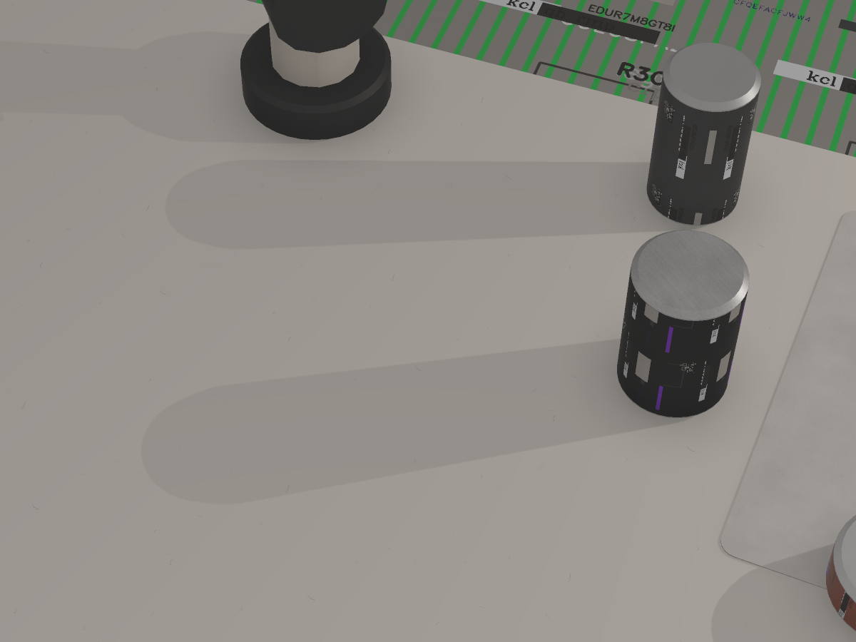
Q1. Find the distance between the can at (681,322) and the camera. Use a full sentence.
A1. The can at (681,322) is at a depth of 1.15 meters.

Q2. Find the distance between pixel (638,294) and the camera. Use a full sentence.
A2. Pixel (638,294) is at a depth of 1.16 meters.

Q3. Find the distance between pixel (386,28) and the camera. Use a full sentence.
A3. Pixel (386,28) is at a depth of 2.42 meters.

